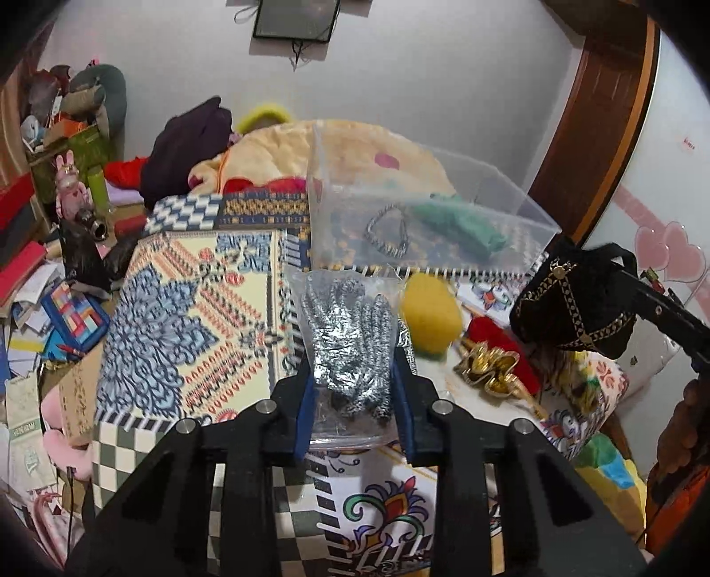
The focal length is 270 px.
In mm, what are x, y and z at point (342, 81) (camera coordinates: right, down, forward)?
(-73, -1142, 1205)

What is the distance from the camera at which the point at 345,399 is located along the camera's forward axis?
0.100 m

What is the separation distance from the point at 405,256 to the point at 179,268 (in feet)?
0.629

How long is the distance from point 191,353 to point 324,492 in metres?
0.115

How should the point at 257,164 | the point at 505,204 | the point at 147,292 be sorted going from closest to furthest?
1. the point at 147,292
2. the point at 505,204
3. the point at 257,164

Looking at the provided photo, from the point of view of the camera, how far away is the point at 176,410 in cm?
12.0

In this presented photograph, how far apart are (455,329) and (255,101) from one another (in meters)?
1.578

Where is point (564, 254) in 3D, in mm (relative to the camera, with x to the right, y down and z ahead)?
(130, -20, 132)

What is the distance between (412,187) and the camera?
0.343 metres

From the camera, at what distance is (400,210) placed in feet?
0.615

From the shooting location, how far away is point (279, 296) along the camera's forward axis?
0.196m

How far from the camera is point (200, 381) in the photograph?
0.138m

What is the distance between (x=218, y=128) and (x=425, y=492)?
0.948m

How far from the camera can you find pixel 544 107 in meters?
1.451

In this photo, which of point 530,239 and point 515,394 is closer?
point 515,394

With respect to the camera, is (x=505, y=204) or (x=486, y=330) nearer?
(x=486, y=330)

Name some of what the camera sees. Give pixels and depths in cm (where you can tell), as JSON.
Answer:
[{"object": "yellow sponge", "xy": [431, 315], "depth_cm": 14.9}, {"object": "green cloth", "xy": [462, 227], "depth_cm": 21.0}, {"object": "patterned bedspread", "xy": [178, 320], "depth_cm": 16.1}, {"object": "striped band", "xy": [386, 235]}, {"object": "clear plastic bin", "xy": [426, 218]}, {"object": "peach blanket", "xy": [355, 147], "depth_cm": 29.4}]

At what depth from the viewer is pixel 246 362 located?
0.154 meters
